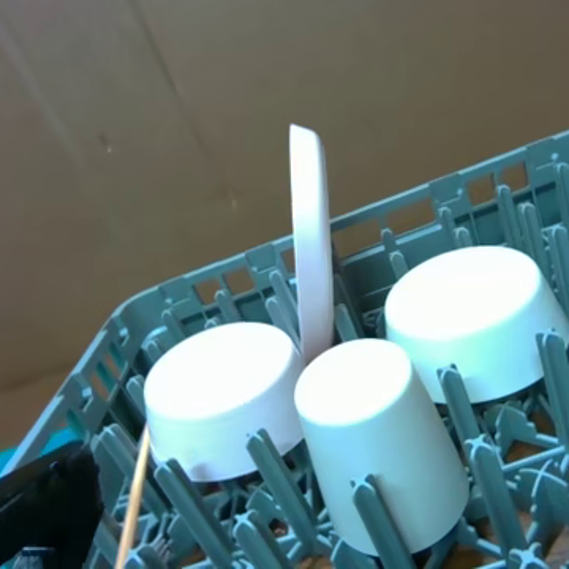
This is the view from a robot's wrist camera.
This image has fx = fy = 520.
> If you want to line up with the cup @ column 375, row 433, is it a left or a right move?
right
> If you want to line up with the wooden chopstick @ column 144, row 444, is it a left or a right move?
left
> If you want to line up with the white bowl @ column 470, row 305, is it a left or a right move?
right
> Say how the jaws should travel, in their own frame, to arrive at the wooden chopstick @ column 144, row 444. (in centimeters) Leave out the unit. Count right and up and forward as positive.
[-13.1, -16.7, 19.0]
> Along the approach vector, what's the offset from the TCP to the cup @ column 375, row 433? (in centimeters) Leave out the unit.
9.6
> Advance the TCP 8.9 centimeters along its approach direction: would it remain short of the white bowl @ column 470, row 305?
yep
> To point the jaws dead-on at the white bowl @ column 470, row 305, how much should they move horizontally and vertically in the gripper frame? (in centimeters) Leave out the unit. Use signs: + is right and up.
[7.2, -6.2]
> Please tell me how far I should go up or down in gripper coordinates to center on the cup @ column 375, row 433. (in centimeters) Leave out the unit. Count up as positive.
-7.4
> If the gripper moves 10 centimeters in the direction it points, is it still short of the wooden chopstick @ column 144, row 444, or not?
yep
